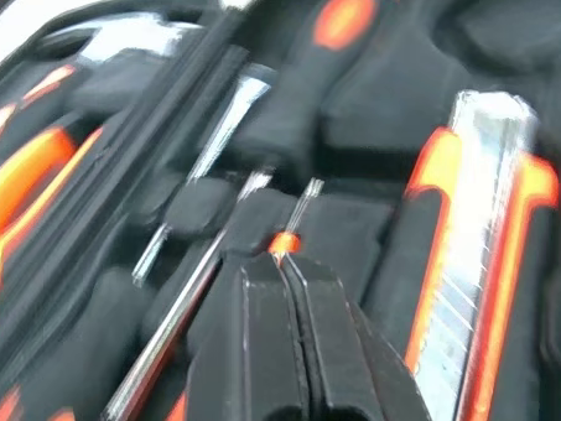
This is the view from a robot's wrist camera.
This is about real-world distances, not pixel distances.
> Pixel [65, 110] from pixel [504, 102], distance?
15.6 cm
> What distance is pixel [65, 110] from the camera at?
19.2 cm
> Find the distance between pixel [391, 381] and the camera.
6.4 cm
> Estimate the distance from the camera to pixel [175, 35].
19.8 cm
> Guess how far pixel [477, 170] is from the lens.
12.0 cm
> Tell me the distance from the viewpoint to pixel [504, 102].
13.3 cm
